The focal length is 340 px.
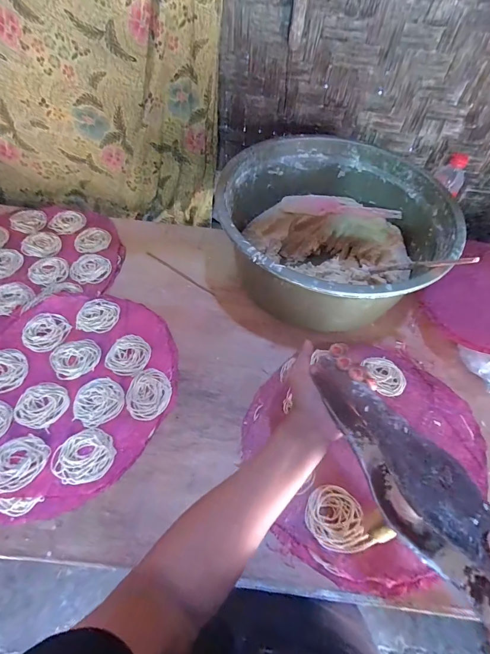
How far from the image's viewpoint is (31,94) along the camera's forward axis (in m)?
0.654

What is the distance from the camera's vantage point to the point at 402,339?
2.042 feet

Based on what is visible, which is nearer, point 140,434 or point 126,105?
point 140,434

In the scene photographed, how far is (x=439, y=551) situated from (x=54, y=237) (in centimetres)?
82.6

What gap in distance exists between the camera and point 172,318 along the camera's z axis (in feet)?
2.070

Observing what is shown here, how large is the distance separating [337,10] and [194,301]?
58.5cm

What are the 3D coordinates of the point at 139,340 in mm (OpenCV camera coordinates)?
(-183, 23, 584)

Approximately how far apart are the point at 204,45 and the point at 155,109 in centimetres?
14.2

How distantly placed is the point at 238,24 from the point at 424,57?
1.193ft

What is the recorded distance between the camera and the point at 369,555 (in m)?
0.424

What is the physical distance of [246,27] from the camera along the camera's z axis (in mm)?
641

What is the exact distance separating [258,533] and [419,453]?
0.584ft

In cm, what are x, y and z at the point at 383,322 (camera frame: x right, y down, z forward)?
(26.6, -0.9, 64.7)

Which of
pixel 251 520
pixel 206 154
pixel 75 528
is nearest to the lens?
pixel 251 520

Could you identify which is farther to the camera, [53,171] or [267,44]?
[53,171]

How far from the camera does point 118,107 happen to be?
2.185ft

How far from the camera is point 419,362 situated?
23.34 inches

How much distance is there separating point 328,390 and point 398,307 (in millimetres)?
338

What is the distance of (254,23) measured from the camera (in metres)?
0.634

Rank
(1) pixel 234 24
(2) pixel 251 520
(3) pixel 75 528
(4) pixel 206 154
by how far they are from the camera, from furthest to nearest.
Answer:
(4) pixel 206 154
(1) pixel 234 24
(3) pixel 75 528
(2) pixel 251 520

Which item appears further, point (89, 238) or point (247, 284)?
point (89, 238)

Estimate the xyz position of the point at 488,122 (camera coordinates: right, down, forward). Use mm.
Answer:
(529, -444, 732)

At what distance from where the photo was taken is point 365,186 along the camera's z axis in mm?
736
